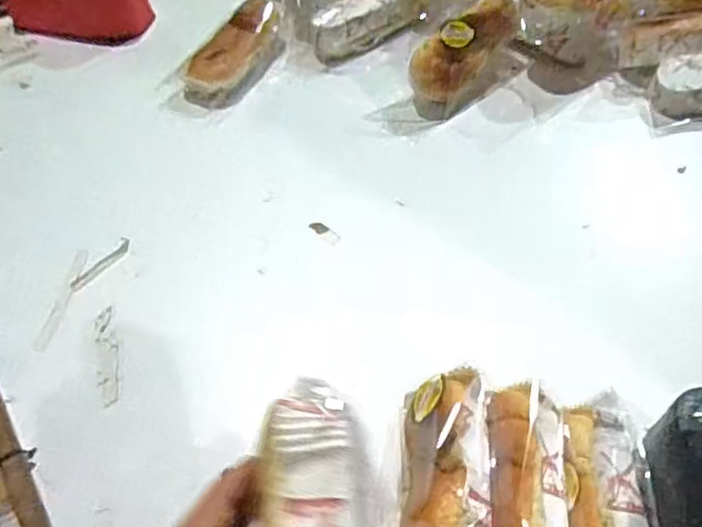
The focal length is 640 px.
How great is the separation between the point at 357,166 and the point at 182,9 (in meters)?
0.406

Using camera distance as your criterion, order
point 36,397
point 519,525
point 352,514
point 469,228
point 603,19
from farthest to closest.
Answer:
point 603,19 → point 469,228 → point 36,397 → point 519,525 → point 352,514

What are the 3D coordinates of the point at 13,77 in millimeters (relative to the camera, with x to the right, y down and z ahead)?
(-434, -239, 848)

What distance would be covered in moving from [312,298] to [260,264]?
0.193ft

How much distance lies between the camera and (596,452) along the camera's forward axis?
402mm

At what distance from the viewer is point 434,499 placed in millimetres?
380

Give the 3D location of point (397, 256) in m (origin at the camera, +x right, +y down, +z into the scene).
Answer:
(0.044, -0.006, 0.598)

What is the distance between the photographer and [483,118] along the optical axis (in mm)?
701

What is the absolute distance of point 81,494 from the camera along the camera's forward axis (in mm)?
473

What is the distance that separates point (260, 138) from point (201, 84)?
0.381 ft

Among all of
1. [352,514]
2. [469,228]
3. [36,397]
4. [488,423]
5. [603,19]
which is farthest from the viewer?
[603,19]

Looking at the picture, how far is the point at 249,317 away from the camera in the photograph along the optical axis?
1.865 ft

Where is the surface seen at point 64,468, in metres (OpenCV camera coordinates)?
(-0.220, 0.159, 0.489)

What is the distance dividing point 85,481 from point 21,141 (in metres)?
0.446

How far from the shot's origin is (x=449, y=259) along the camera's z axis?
1.952 feet

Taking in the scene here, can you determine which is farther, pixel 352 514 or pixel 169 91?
pixel 169 91

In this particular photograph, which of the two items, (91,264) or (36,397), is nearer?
(36,397)

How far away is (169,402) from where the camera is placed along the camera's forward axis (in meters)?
0.533

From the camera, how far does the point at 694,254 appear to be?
0.555 meters

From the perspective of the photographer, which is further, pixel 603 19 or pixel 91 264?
pixel 603 19

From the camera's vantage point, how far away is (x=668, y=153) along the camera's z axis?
63.1 centimetres

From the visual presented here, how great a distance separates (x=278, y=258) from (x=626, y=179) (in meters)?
0.347

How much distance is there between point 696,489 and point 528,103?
472mm
